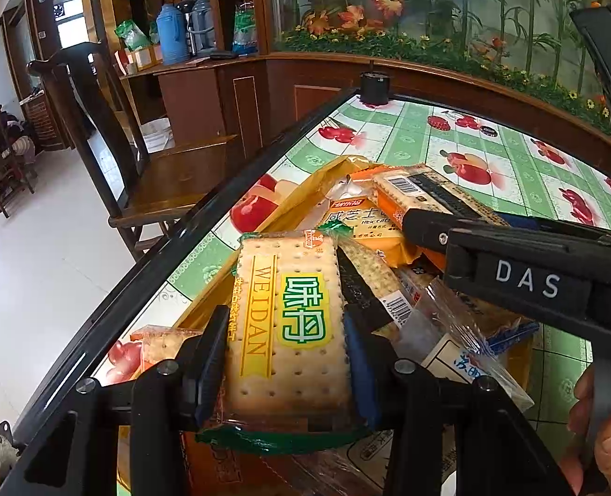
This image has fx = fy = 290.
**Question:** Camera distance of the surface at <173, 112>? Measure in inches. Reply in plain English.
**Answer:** The camera is separated from the surface at <173, 112> by 53 inches.

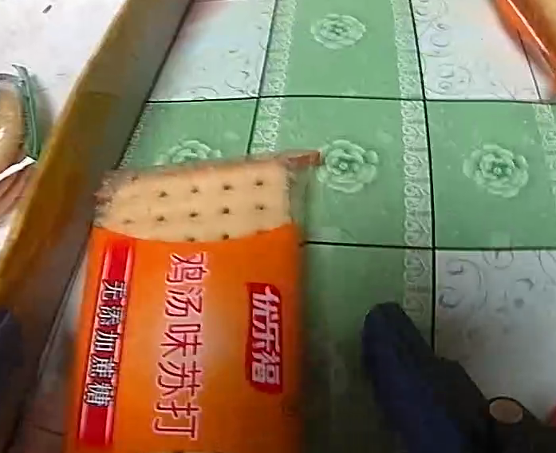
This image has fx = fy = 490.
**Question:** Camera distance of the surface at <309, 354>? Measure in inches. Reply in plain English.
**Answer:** The camera is separated from the surface at <309, 354> by 5 inches.

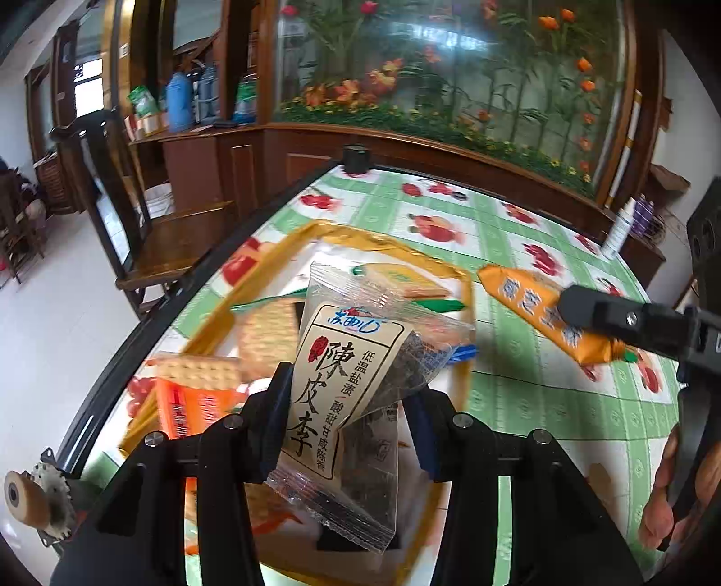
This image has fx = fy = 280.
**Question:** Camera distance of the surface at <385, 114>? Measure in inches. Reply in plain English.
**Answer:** The camera is separated from the surface at <385, 114> by 42 inches.

